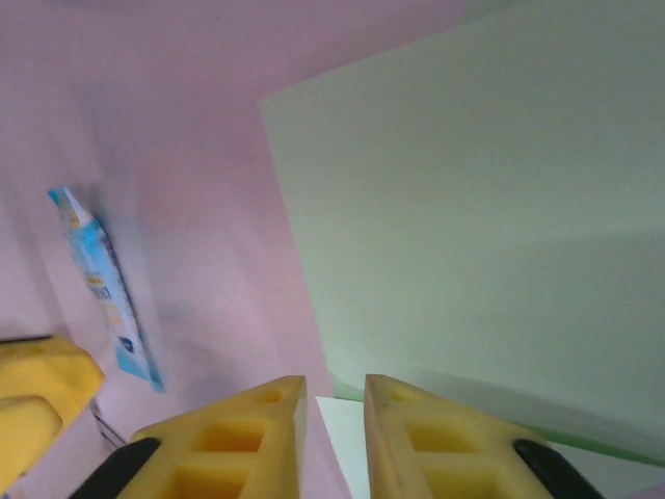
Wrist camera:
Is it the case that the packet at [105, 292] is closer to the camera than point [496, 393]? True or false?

false

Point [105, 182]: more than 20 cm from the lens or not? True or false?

true

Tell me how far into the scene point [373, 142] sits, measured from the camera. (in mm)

That's 114 mm.

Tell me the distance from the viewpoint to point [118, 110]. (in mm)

It's about 228 mm away.

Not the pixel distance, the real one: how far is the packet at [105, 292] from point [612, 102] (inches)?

Straight line: 12.8 in.

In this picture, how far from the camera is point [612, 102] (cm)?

Estimated at 7.4 cm.

